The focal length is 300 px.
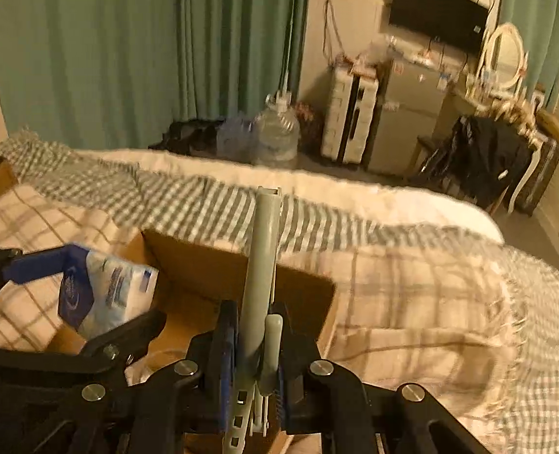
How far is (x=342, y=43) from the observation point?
5.870 ft

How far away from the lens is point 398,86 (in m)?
1.586

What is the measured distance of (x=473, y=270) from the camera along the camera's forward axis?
32.8 cm

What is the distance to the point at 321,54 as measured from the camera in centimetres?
187.3

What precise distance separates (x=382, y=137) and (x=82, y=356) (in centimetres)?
196.5

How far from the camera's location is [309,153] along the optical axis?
2.014m

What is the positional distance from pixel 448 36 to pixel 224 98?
1.787 metres

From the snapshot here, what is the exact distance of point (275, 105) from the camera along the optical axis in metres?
1.608

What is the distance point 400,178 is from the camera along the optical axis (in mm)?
1949

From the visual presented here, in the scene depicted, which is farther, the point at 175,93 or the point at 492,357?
the point at 175,93

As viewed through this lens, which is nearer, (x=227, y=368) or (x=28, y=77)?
(x=227, y=368)

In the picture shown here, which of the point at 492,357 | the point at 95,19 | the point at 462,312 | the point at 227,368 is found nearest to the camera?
the point at 227,368

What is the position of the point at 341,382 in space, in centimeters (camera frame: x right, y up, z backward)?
(1.7, -4.1, -7.2)

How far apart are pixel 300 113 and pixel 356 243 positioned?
1622 millimetres

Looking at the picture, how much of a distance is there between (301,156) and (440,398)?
1873mm

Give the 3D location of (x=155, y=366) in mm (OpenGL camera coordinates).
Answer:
(-131, -151, -280)

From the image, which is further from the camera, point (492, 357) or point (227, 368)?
point (492, 357)

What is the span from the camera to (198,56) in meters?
1.956

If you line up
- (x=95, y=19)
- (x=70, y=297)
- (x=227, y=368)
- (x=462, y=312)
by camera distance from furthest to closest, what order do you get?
(x=95, y=19) → (x=462, y=312) → (x=70, y=297) → (x=227, y=368)

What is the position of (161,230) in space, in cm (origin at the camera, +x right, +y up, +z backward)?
(-17.7, -0.4, -43.0)

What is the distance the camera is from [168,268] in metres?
0.328

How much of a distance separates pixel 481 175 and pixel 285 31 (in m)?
1.614

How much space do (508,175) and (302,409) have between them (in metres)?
1.384
